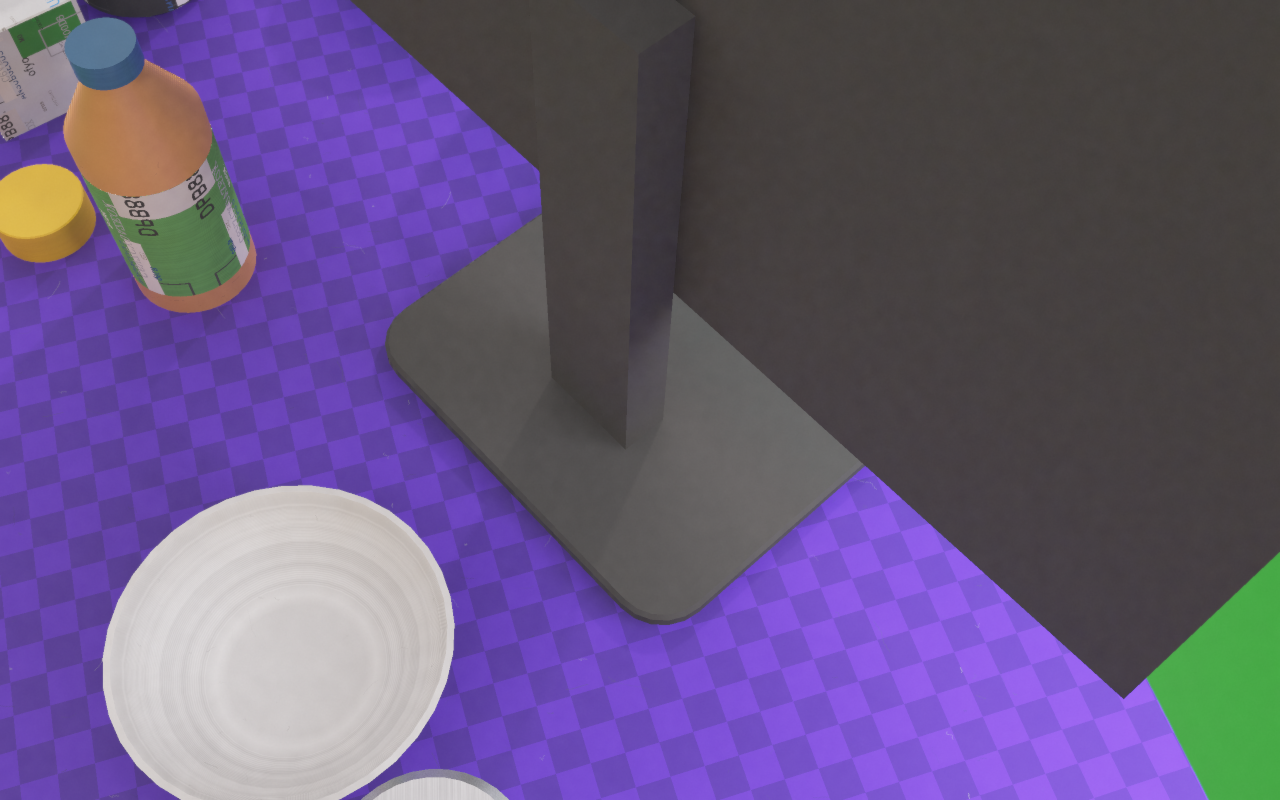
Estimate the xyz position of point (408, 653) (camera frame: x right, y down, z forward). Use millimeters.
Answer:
(-103, 113, 618)

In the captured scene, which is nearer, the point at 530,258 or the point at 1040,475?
the point at 1040,475

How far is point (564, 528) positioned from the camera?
25.69 inches

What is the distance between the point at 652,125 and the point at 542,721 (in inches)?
11.01

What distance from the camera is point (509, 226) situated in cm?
75.2

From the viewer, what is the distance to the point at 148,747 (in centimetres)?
57.5

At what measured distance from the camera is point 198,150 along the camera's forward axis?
2.094 feet

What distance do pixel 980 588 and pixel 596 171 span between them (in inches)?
11.20

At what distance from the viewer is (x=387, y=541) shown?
0.627 metres

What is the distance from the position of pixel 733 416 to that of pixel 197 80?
14.76 inches

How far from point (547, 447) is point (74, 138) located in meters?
0.257

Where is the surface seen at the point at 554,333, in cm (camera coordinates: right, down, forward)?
(-4.0, -3.1, 65.2)

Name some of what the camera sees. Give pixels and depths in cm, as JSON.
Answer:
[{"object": "bowl", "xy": [278, 648], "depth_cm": 62.6}, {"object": "cylinder", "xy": [44, 213], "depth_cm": 72.1}]

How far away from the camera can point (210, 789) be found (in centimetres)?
57.1

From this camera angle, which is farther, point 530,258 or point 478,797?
point 530,258

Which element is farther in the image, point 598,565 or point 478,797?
point 598,565

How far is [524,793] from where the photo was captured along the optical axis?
60.1 centimetres

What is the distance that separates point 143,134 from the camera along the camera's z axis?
2.017 feet
